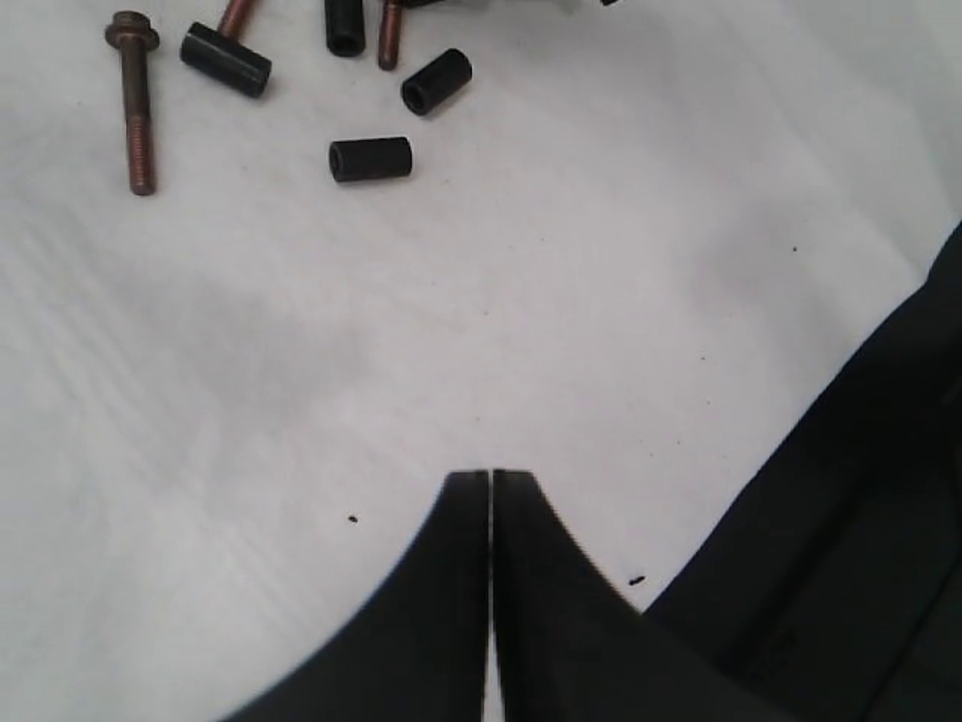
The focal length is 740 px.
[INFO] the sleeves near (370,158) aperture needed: 1.8 centimeters
